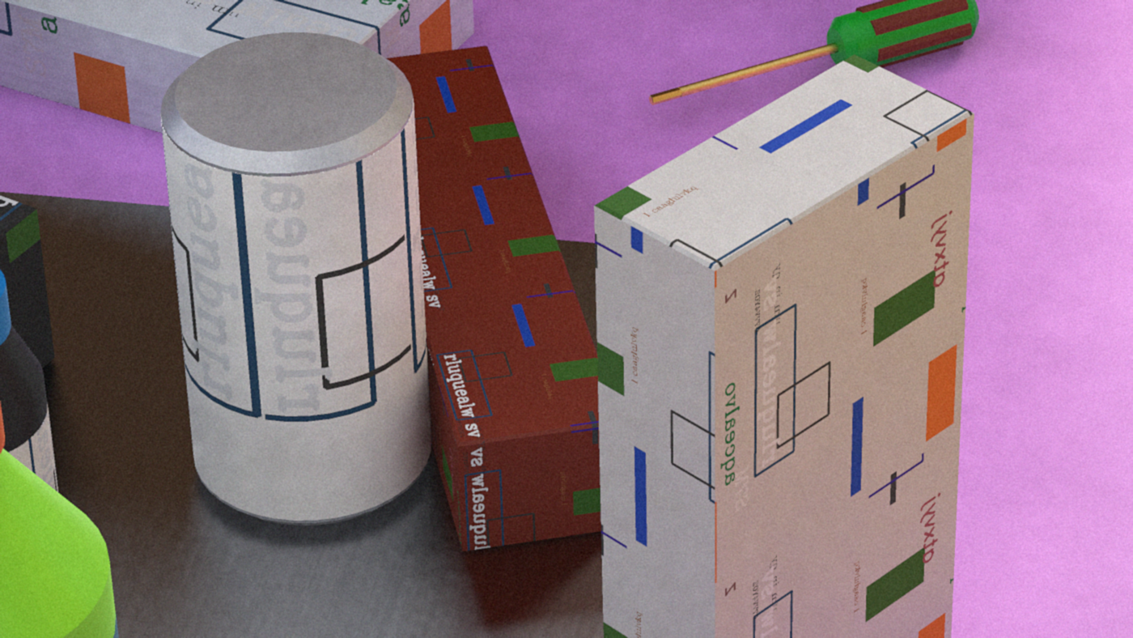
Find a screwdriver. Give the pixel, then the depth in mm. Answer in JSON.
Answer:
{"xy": [869, 39], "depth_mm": 1261}

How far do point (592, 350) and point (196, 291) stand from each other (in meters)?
0.112

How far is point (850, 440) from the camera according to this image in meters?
0.953

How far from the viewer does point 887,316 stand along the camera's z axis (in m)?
0.942

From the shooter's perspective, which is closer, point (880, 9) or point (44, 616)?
point (44, 616)

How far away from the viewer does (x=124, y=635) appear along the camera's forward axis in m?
1.056

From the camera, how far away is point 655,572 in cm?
95.2

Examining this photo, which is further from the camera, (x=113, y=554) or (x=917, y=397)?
(x=113, y=554)

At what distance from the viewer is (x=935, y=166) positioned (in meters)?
0.931

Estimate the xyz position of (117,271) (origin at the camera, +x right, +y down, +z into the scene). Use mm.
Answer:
(-134, -14, 1192)

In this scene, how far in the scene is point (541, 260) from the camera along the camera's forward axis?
3.698 feet

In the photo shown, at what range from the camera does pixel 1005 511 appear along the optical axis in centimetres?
109.1

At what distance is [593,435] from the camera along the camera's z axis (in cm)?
106.6

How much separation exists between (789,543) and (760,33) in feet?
1.218

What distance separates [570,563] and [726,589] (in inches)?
5.53

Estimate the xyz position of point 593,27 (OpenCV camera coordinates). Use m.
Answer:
(0.009, -0.095, 1.299)

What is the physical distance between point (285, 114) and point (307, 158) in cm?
1.9

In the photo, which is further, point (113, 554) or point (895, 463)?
point (113, 554)
